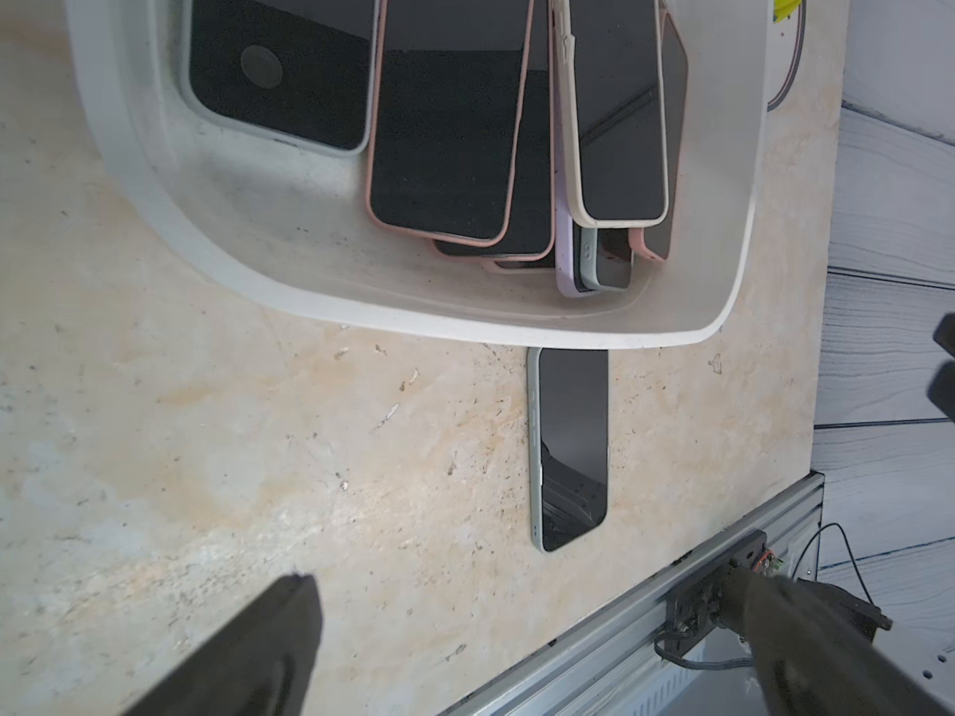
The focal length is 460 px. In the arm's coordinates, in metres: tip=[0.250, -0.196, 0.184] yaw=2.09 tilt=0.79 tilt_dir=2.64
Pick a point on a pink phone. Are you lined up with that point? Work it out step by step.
Pink phone: at (445, 124)
Where the gripper would land if lowered vertically: (288, 410)
Gap right in the picture ~ 0.072 m
Gap up in the picture ~ 0.133 m
Picture right, in the arm's axes = (cos(yaw), sin(yaw)) = (cos(2.09), sin(2.09)) = (-0.496, 0.868)
Picture up, in the arm's axes = (-sin(yaw), cos(yaw)) = (-0.868, -0.496)
Move = gap right * picture right + gap up * picture up = 0.072 * (-0.496, 0.868) + 0.133 * (-0.868, -0.496) = (-0.151, -0.003) m
New position = tip + move = (0.250, -0.196) + (-0.151, -0.003) = (0.099, -0.199) m
Length of the move = sqrt((-0.151)**2 + (-0.003)**2) = 0.151 m
Lined up (within 0.02 m)? 0.151 >= 0.02, so no
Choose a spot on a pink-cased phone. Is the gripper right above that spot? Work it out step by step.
Pink-cased phone: at (403, 230)
Where the gripper would land if lowered vertically: (288, 410)
Gap right in the picture ~ 0.054 m
Gap up in the picture ~ 0.082 m
Picture right, in the arm's axes = (cos(yaw), sin(yaw)) = (cos(2.09), sin(2.09)) = (-0.496, 0.868)
Picture up, in the arm's axes = (-sin(yaw), cos(yaw)) = (-0.868, -0.496)
Move = gap right * picture right + gap up * picture up = 0.054 * (-0.496, 0.868) + 0.082 * (-0.868, -0.496) = (-0.098, 0.006) m
New position = tip + move = (0.250, -0.196) + (-0.098, 0.006) = (0.152, -0.190) m
Length of the move = sqrt((-0.098)**2 + 0.006**2) = 0.098 m
Lined up (within 0.02 m)? 0.098 >= 0.02, so no
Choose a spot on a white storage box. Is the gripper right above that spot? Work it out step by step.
White storage box: at (251, 204)
Where the gripper would land if lowered vertically: (288, 410)
Gap right in the picture ~ -0.012 m
Gap up in the picture ~ 0.090 m
Picture right, in the arm's axes = (cos(yaw), sin(yaw)) = (cos(2.09), sin(2.09)) = (-0.496, 0.868)
Picture up, in the arm's axes = (-sin(yaw), cos(yaw)) = (-0.868, -0.496)
Move = gap right * picture right + gap up * picture up = -0.012 * (-0.496, 0.868) + 0.090 * (-0.868, -0.496) = (-0.072, -0.055) m
New position = tip + move = (0.250, -0.196) + (-0.072, -0.055) = (0.178, -0.251) m
Length of the move = sqrt((-0.072)**2 + (-0.055)**2) = 0.091 m
Lined up (within 0.02 m)? 0.091 >= 0.02, so no
